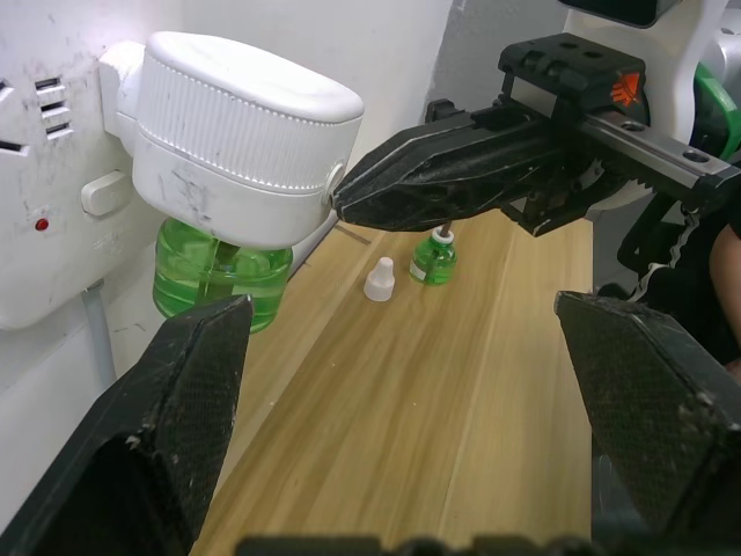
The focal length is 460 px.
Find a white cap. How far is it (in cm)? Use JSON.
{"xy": [380, 279], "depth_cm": 41.4}
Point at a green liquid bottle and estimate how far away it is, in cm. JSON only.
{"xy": [220, 269], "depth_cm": 12.0}
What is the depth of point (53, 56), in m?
0.116
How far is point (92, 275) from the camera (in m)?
0.159
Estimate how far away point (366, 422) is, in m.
0.330
